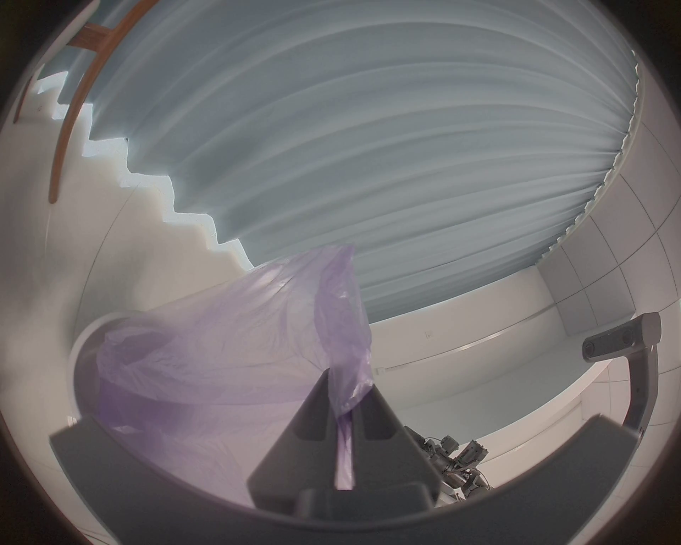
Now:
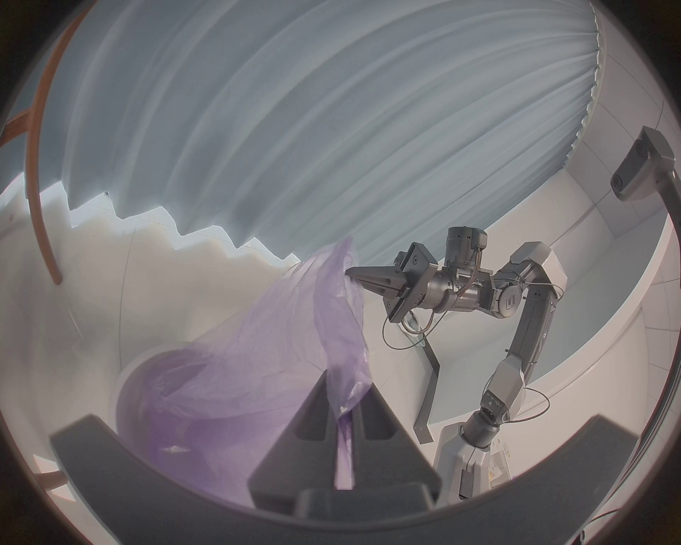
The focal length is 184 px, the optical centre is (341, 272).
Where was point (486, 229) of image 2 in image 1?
[444, 301]
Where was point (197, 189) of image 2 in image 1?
[208, 179]
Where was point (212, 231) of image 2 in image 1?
[203, 219]
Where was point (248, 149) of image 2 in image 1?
[266, 167]
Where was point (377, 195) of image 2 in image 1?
[358, 244]
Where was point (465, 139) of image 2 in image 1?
[449, 222]
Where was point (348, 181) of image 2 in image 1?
[337, 224]
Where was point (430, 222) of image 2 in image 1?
[397, 280]
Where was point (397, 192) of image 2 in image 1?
[376, 247]
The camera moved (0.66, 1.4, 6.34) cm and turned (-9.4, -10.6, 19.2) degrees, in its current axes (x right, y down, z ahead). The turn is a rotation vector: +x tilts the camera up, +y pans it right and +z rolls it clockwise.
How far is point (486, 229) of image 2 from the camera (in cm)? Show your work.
Same point in image 1: (444, 301)
Lens distortion: too large to triangulate
Estimated depth ≈ 154.8 cm
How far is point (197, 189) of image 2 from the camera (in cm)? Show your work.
Same point in image 1: (208, 179)
Lens distortion: too large to triangulate
Estimated depth ≈ 39.0 cm
